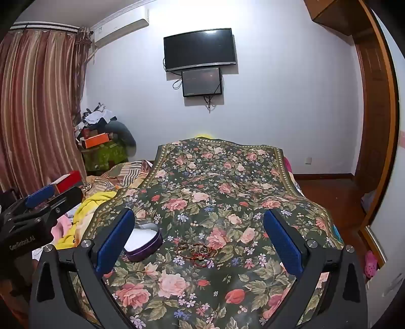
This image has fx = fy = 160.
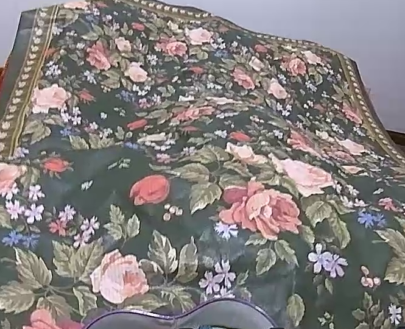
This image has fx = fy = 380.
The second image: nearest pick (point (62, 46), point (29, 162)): Point (29, 162)
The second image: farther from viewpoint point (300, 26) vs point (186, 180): Point (300, 26)
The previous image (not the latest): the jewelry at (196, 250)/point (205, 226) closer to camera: The jewelry at (196, 250)
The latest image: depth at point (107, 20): 64.4 centimetres
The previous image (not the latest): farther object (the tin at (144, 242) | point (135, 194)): Point (135, 194)
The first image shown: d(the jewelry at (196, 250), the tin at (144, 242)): 11.1 centimetres
